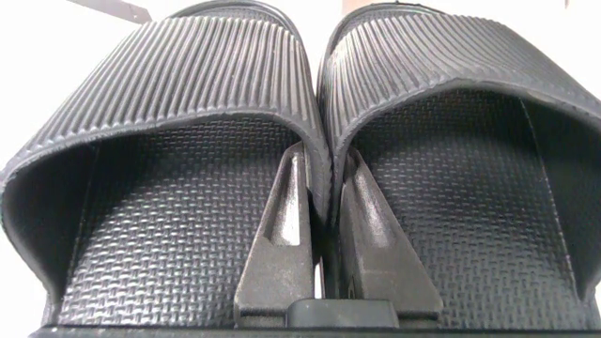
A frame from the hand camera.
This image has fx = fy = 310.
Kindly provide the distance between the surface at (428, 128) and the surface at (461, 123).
2.0 cm
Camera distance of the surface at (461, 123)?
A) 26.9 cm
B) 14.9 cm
B
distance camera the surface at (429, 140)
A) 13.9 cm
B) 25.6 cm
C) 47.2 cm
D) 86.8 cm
A
